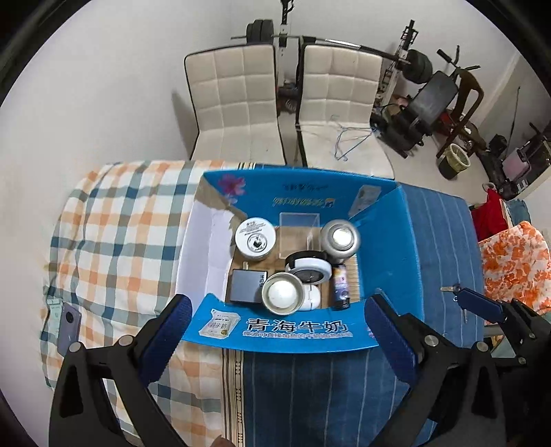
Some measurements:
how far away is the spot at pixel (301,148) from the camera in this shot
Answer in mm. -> approx. 844 millimetres
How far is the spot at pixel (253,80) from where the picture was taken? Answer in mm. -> approx. 718 millimetres
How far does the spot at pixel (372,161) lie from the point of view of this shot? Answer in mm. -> approx. 827 millimetres
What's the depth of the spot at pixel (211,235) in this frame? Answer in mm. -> approx. 330 millimetres
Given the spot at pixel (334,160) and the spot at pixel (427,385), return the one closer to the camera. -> the spot at pixel (427,385)
